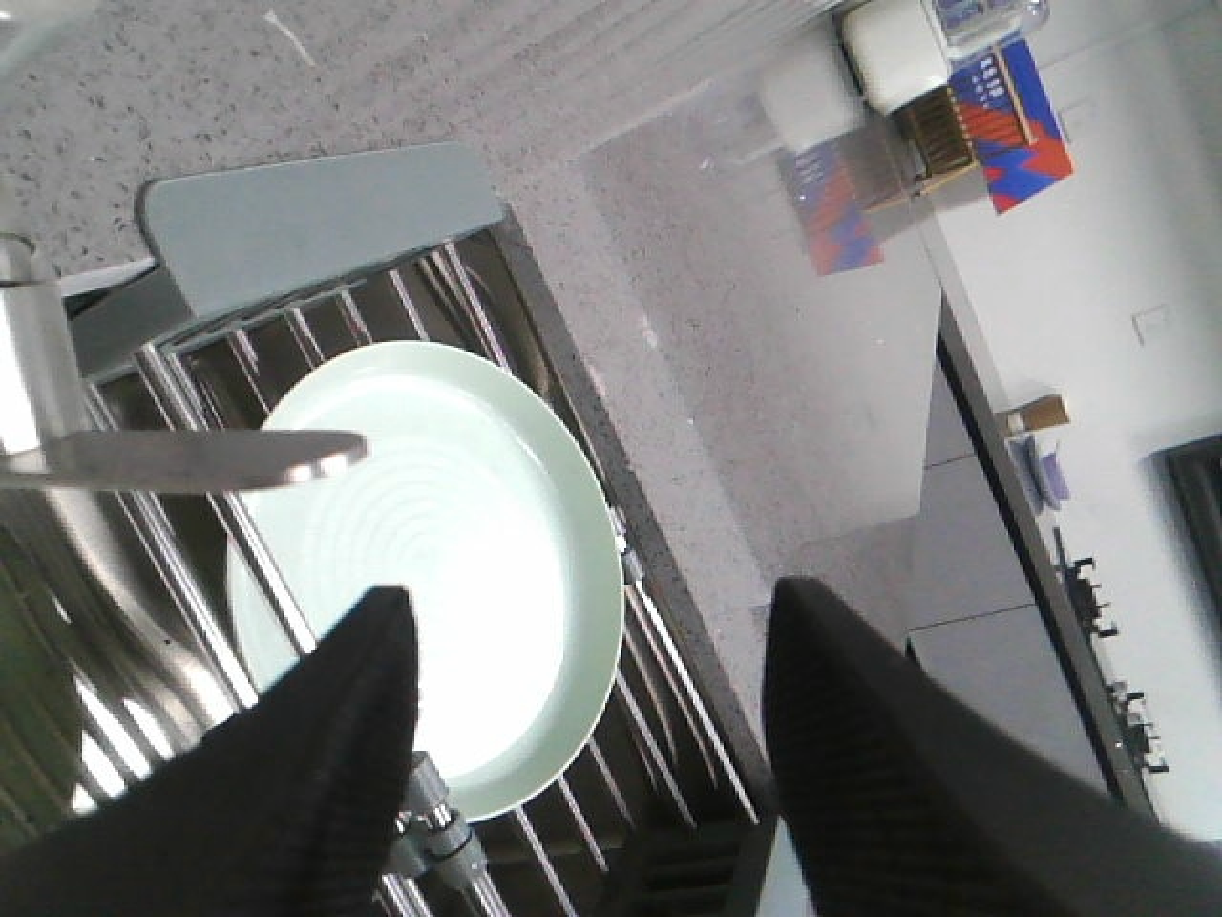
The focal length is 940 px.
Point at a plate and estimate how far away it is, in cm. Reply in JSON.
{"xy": [472, 507], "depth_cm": 38.9}
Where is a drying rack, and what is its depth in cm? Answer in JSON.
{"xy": [646, 822], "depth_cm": 46.3}
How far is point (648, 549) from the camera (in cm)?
44.9
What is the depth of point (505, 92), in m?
0.462
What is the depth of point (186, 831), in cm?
6.5
